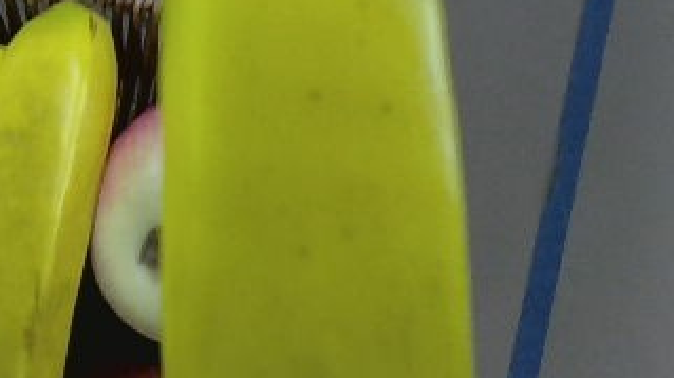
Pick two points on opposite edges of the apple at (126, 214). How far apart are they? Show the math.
Real span ~ 5.8 cm
Edge pixels: (125, 321), (128, 127)
Span in pixels = sqrt((128 - 125)**2 + (321 - 127)**2) = 194 px
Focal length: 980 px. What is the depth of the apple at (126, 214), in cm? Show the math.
Depth = focal length * real span / span in pixels = 980 * 5.8 / 194 = 29.3 cm
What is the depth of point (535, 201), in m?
0.35
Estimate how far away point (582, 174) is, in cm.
34.9
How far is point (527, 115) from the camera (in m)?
0.35
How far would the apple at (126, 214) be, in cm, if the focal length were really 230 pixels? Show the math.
Depth = focal length * real span / span in pixels = 230 * 5.8 / 194 = 6.9 cm
